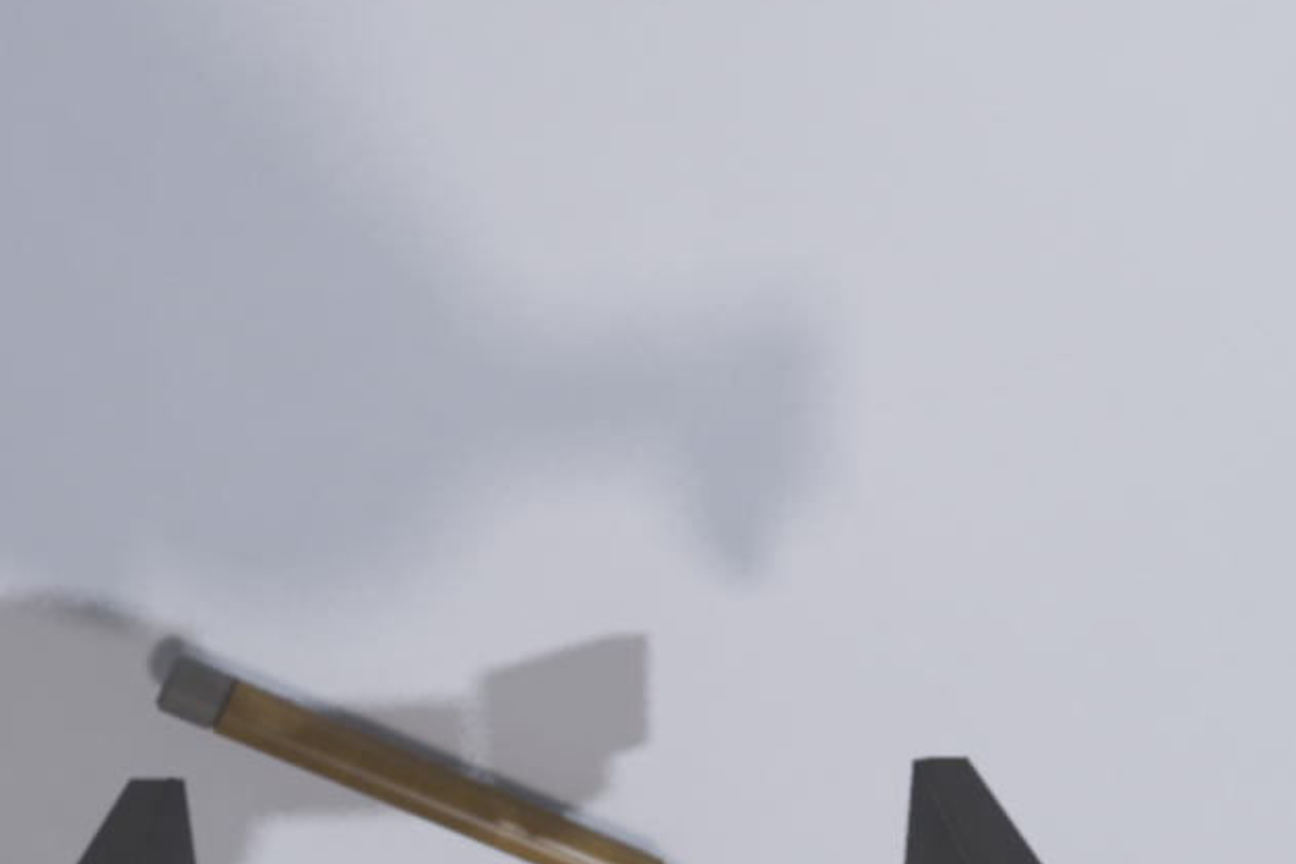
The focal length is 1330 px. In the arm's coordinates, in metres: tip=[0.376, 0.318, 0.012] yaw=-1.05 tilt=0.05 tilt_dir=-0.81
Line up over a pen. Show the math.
Pen: pixel (420, 788)
Where the gripper would land: (529, 646)
Gap right in the image ≈ -0.018 m
Gap up in the image ≈ -0.020 m
Image right, in the arm's axes = (cos(yaw), sin(yaw)) = (cos(-1.05), sin(-1.05)) = (0.498, -0.867)
Image up, in the arm's axes = (-sin(yaw), cos(yaw)) = (0.867, 0.498)
Move = gap right · image right + gap up · image up = -0.018 · (0.498, -0.867) + (-0.020) · (0.867, 0.498) = (-0.026, 0.006) m
New position = tip + move = (0.376, 0.318) + (-0.026, 0.006) = (0.350, 0.324) m
Distance to move = √((-0.026)² + 0.006²) = 0.027 m
Lined up already (within 0.02 m)? 0.027 ≥ 0.02, so no
